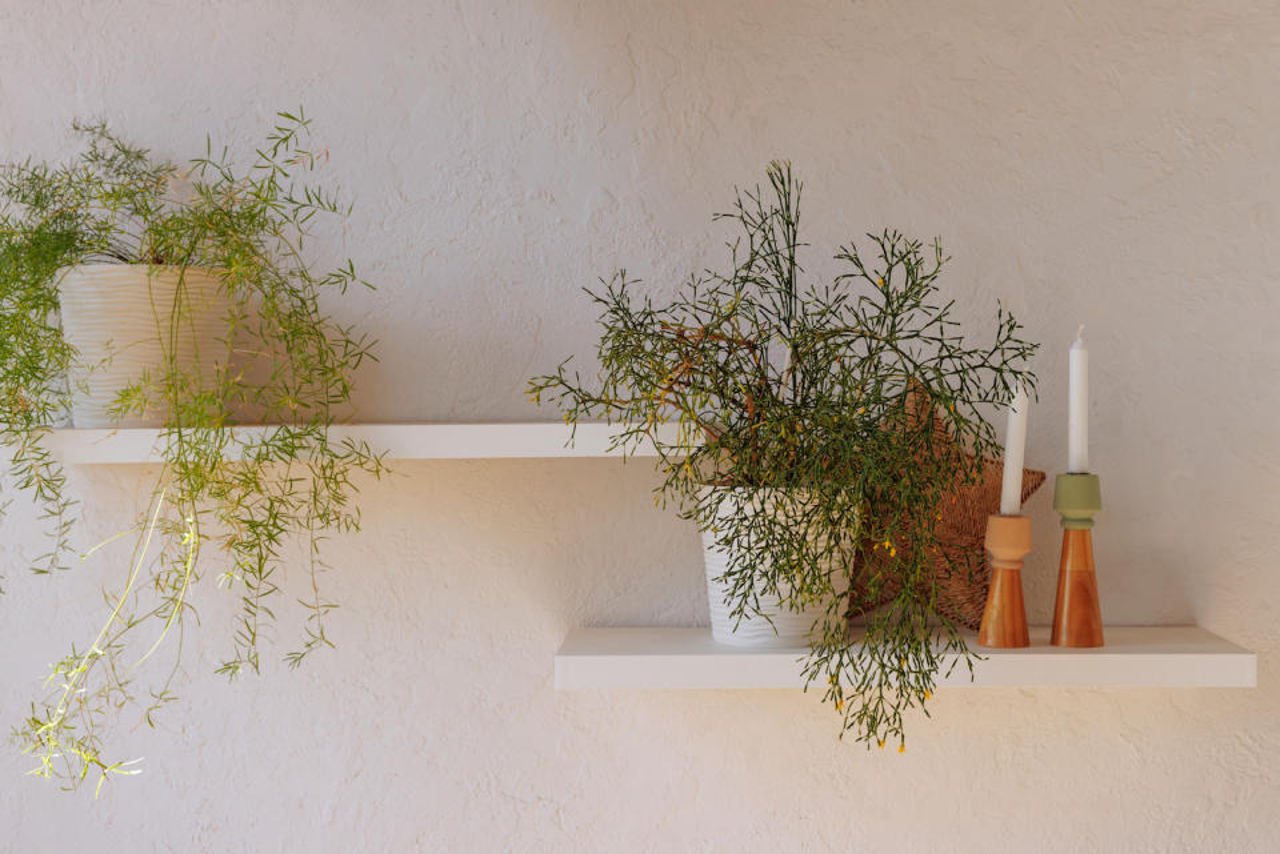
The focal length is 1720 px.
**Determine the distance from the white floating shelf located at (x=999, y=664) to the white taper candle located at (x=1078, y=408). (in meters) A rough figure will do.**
0.3 m.

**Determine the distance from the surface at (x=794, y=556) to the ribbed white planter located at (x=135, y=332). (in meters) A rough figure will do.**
0.8 m.

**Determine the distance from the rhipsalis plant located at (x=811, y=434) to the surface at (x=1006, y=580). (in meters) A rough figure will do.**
0.3 m.

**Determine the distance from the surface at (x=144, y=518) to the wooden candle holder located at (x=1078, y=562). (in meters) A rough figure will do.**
1.2 m.

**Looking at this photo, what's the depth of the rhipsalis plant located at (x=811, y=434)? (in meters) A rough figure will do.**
1.9 m.

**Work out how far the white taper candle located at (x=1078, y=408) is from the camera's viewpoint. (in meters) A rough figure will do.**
2.0 m.

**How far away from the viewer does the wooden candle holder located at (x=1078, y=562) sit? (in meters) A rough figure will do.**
2.1 m.

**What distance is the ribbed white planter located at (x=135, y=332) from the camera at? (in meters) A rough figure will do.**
2.0 m.

